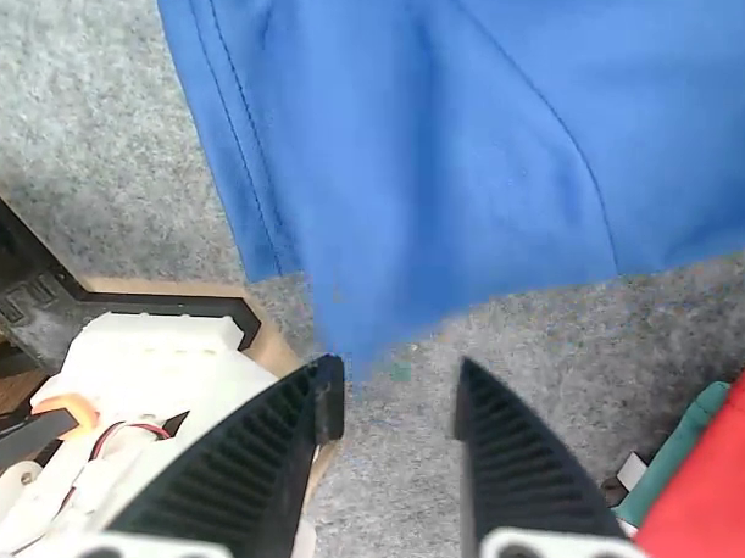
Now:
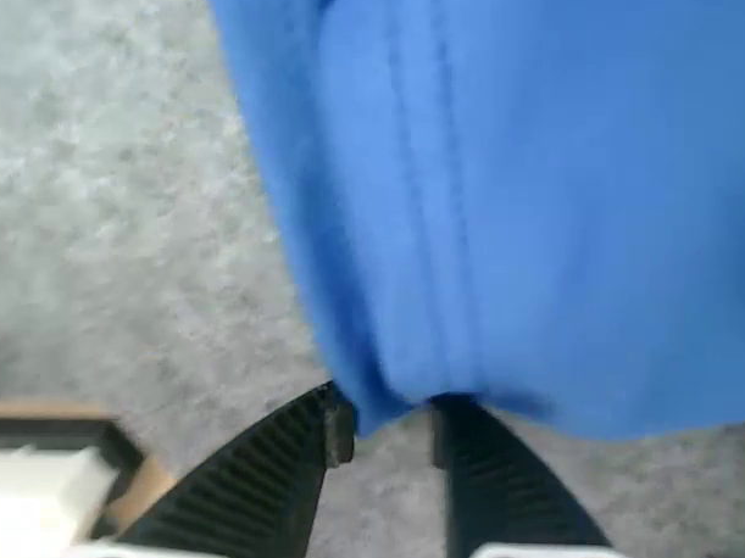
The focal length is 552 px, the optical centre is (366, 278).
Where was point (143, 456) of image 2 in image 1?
[260, 323]
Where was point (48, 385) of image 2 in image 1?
[206, 270]
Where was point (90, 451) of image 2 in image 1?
[227, 318]
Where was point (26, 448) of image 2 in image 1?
[185, 314]
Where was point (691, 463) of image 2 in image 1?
[613, 331]
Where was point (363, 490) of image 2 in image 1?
[401, 348]
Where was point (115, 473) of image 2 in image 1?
[242, 334]
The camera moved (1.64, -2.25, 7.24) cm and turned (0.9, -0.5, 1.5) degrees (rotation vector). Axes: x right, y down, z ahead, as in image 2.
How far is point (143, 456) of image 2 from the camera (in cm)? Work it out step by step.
In image 1: (260, 323)
Lens distortion: small
Corrected for the turn = (260, 323) rotated by (-0.9, 0.5, -1.5) degrees = (266, 334)
Disparity in x = 266 - 143 = 123 px
Pixels from centre = 266 - 366 = -100 px
Depth = (focal length * move right - pixels from centre * move ahead) / disparity = (552 * 1.64 - (-100) * 7.24) / 123 = (905.28 - (-724)) / 123 = 1629.28 / 123 = 13.2 cm
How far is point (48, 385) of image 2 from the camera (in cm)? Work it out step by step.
In image 1: (206, 270)
Lens distortion: small
Corrected for the turn = (206, 270) rotated by (-0.9, 0.5, -1.5) degrees = (211, 283)
Disparity in x = 211 - 48 = 163 px
Pixels from centre = 211 - 366 = -155 px
Depth = (focal length * move right - pixels from centre * move ahead) / disparity = (552 * 1.64 - (-155) * 7.24) / 163 = (905.28 - (-1122.2)) / 163 = 2027.48 / 163 = 12.4 cm
